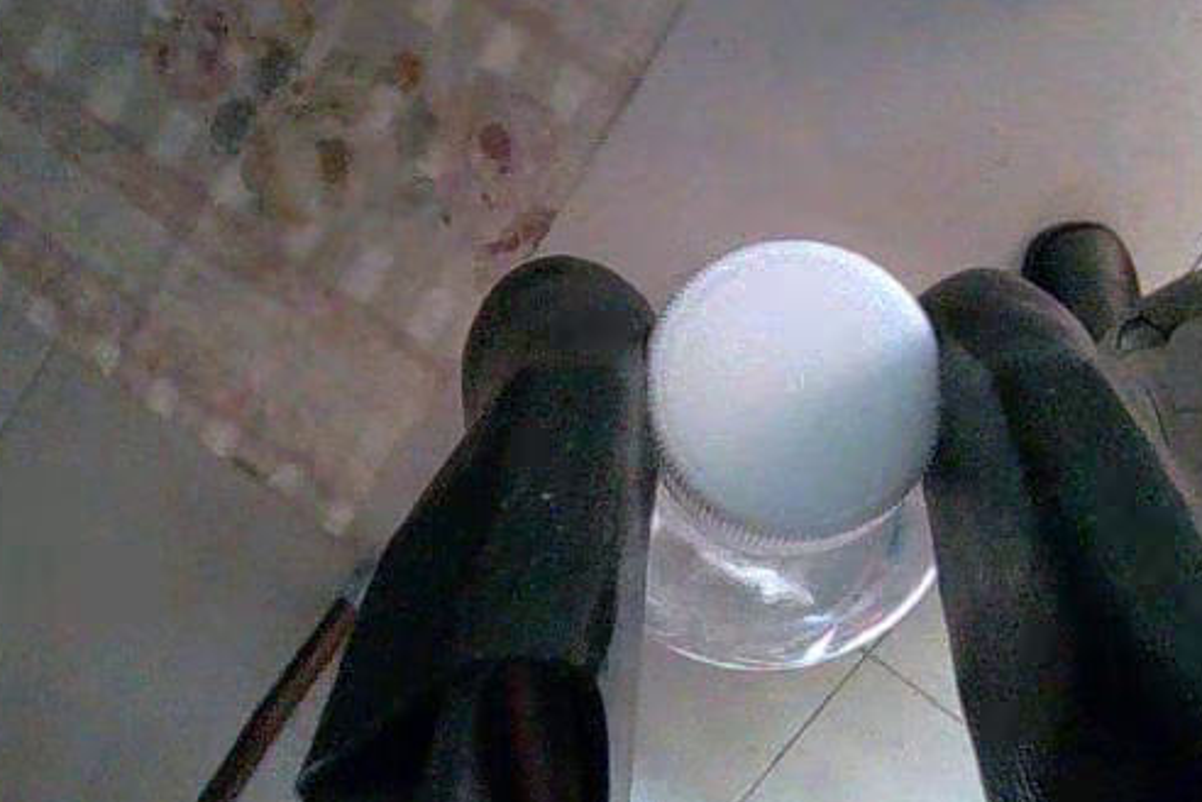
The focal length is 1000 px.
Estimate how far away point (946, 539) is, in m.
0.083
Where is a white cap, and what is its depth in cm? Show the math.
Position in the image: (795, 397)
Opposite edges: (794, 243), (794, 539)
Size in pixels = 539 − 243 = 296 px
Real size ≈ 2.6 cm
Depth = focal length × real size / size in pixels = 1000 × 2.6 / 296 = 8.8 cm
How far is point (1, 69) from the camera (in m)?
0.710
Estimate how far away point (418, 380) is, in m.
0.699
